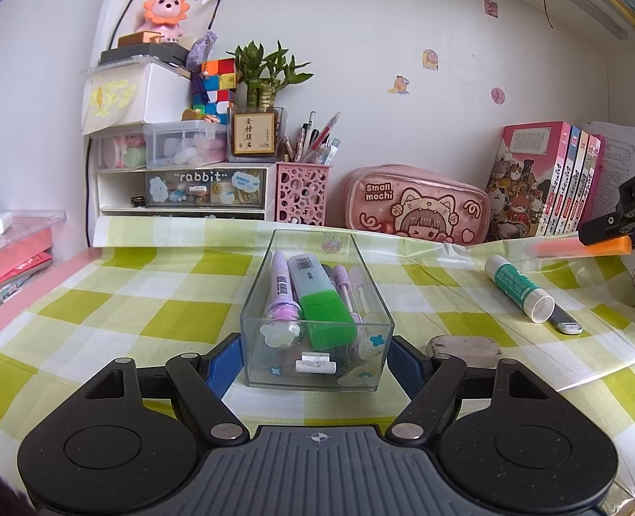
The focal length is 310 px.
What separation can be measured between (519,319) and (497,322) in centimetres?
3.3

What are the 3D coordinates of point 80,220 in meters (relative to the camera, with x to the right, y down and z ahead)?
(-0.434, -0.074, 0.434)

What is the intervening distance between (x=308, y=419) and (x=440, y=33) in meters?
0.58

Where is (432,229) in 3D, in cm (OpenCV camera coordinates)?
(16.5, -4.1, 41.7)

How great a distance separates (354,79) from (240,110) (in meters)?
0.19

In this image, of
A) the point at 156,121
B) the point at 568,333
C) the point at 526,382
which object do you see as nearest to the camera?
the point at 526,382

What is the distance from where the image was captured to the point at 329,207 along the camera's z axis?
477 mm

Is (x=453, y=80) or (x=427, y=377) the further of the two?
(x=453, y=80)

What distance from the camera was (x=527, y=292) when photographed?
0.24 metres

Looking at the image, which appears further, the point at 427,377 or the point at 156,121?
the point at 156,121

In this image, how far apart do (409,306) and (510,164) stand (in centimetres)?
35.5

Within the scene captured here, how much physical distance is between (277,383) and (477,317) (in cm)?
18.6

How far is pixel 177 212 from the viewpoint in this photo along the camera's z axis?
1.081ft

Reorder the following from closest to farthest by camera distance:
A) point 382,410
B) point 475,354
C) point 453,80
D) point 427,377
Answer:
point 427,377 → point 382,410 → point 475,354 → point 453,80

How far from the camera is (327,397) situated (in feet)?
0.49

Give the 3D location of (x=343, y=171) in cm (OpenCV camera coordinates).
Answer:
(4.2, -13.8, 47.8)

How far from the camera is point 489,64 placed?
40.7 centimetres

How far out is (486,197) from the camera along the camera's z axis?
1.351 ft

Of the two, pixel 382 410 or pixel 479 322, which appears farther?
pixel 479 322

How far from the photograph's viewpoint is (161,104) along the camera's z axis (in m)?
0.29

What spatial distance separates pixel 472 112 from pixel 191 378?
1.831ft

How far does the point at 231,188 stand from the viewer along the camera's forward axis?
12.80 inches

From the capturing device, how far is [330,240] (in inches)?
13.27
